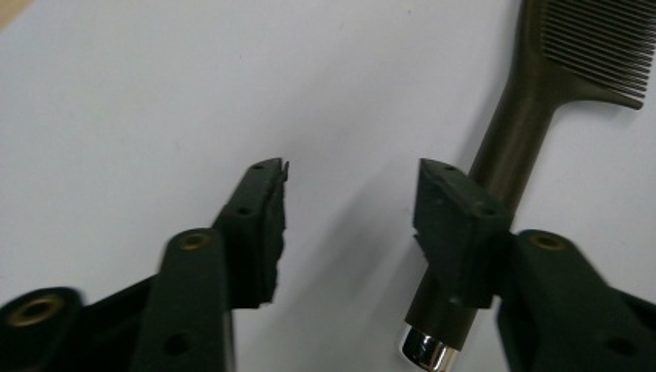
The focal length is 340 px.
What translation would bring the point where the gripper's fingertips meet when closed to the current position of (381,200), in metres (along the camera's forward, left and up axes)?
(0.017, -0.010, -0.004)

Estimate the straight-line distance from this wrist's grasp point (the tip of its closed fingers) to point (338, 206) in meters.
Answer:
0.021

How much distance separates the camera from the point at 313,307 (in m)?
0.123

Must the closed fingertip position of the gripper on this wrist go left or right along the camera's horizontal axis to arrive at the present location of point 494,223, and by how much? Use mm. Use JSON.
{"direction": "right", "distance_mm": 26}

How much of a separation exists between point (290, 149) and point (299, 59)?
0.138ft

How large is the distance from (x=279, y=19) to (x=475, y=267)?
0.136m

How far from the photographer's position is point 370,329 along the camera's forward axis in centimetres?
11.8

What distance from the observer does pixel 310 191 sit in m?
0.133

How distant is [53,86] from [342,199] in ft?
0.514

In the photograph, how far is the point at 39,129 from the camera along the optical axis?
161 mm

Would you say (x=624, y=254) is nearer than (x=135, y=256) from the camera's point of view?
Yes

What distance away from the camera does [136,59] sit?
16.2 centimetres

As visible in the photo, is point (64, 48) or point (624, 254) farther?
point (64, 48)

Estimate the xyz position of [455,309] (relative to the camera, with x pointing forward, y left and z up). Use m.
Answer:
(0.092, -0.035, -0.034)

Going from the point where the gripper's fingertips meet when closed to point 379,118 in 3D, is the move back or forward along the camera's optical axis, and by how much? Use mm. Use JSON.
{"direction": "forward", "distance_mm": 25}

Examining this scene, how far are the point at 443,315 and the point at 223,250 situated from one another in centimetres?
6.2

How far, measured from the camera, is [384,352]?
0.116 m

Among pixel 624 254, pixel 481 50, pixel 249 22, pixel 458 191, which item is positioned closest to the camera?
pixel 458 191

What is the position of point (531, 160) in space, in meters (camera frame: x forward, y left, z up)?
(0.118, -0.072, 0.009)

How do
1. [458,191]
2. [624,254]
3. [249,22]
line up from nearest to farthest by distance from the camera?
[458,191]
[624,254]
[249,22]

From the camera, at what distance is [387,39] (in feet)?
0.473

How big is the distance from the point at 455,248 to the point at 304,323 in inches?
2.66

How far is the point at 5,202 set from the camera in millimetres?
154

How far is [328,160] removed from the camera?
13.5cm

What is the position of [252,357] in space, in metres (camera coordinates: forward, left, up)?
(0.122, 0.027, -0.062)

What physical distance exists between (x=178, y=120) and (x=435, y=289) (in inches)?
4.99

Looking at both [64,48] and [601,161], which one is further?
[64,48]
